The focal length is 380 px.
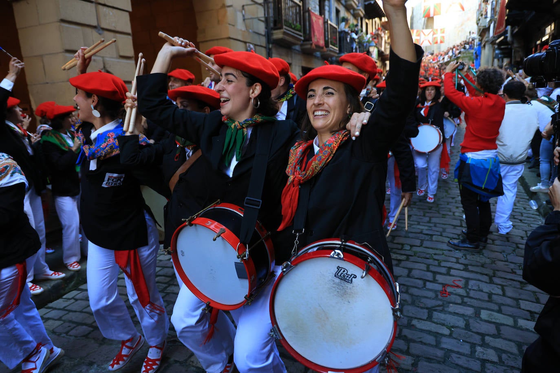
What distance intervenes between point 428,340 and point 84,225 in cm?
283

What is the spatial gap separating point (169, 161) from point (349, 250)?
1625 millimetres

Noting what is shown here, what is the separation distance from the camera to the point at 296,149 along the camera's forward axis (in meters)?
2.09

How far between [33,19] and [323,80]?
562 cm

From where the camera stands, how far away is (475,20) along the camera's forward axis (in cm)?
5497

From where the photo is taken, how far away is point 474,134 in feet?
15.7

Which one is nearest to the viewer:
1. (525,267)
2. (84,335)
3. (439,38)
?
(525,267)

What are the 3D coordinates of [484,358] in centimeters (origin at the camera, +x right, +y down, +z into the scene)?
(152, 128, 279)

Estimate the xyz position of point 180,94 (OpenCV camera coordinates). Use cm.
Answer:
(-82, -76, 310)

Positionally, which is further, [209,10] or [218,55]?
[209,10]

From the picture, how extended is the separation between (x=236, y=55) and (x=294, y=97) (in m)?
2.27

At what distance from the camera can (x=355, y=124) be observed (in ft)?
6.09

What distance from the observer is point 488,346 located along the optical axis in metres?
2.92

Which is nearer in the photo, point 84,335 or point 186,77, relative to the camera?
point 84,335

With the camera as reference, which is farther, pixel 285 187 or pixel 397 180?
pixel 397 180

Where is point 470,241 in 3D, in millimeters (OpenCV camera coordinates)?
(2472, 715, 4867)

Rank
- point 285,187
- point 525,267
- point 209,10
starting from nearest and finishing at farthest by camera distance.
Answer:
point 525,267 → point 285,187 → point 209,10

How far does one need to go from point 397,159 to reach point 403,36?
2184 millimetres

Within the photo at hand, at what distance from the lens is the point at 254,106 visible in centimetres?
236

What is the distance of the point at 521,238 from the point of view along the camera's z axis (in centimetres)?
516

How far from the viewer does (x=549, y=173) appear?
7035 mm

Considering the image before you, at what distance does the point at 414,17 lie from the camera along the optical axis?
66812 millimetres

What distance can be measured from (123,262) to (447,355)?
252 cm
